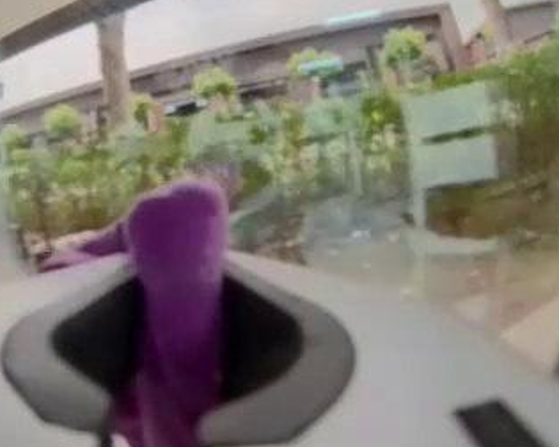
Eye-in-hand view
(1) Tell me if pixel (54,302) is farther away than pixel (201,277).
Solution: No
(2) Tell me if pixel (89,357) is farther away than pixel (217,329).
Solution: No
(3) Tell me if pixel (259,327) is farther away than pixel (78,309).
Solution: Yes
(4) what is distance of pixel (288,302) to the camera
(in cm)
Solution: 8.2 cm
